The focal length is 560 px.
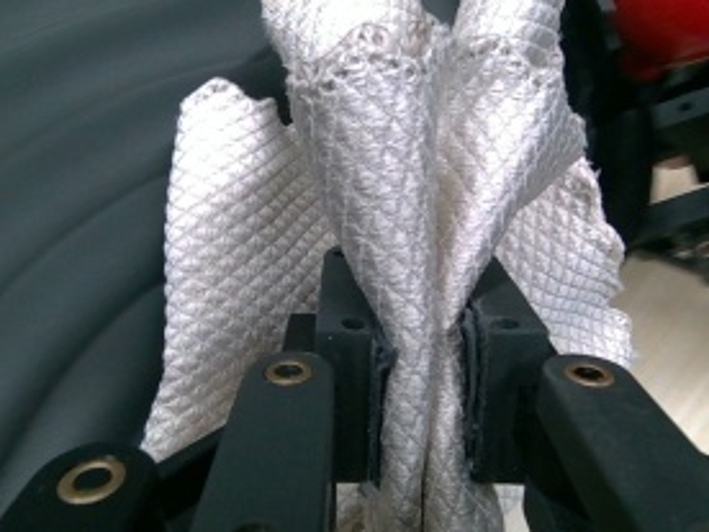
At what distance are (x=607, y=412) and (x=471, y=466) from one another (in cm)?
2.7

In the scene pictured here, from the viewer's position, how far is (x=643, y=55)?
0.436 ft

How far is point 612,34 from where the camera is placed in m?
0.138

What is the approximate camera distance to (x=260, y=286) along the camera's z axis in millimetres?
132

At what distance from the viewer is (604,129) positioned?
156mm

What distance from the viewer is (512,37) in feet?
0.288

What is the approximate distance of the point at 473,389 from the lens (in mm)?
83

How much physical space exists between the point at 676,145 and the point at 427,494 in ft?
0.526

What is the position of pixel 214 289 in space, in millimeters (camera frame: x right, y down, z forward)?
(-32, 5, 127)

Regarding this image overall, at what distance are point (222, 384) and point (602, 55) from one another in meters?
0.126

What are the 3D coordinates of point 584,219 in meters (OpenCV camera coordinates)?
(0.050, -0.010, 0.120)

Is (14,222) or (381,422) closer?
(381,422)

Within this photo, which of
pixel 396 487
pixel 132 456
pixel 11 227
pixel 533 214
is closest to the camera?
pixel 132 456

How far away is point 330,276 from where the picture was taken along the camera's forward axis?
0.095m

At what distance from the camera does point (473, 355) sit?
8.3cm

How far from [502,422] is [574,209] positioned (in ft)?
0.191

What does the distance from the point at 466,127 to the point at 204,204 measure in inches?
2.62

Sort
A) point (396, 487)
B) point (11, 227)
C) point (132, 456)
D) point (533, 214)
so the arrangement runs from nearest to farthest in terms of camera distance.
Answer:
point (132, 456) → point (396, 487) → point (533, 214) → point (11, 227)

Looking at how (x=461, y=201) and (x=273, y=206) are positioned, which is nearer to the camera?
(x=461, y=201)

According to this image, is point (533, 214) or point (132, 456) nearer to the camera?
point (132, 456)

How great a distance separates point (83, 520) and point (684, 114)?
0.198m

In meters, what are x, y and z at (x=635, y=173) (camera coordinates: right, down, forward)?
(0.081, -0.027, 0.159)

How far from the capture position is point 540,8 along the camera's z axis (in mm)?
90
